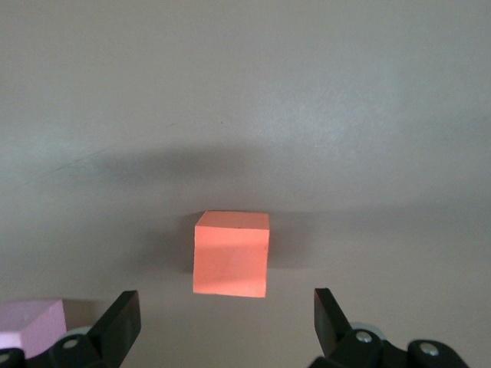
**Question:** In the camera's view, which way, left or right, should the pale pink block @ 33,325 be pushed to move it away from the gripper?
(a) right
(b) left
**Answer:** (b) left

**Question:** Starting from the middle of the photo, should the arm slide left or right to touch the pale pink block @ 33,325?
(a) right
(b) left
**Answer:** (b) left

